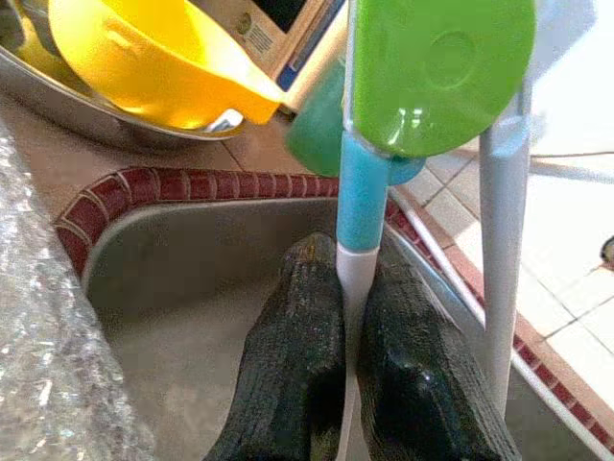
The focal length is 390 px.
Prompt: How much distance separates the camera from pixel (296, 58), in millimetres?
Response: 333 millimetres.

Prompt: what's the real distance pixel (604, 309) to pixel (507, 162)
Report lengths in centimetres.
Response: 41.0 centimetres.

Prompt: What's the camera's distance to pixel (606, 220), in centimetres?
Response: 36.8 centimetres.

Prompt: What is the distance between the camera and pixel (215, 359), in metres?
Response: 0.324 metres.

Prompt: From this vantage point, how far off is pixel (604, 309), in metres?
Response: 0.375 metres.

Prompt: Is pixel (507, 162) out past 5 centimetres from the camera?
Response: Yes.

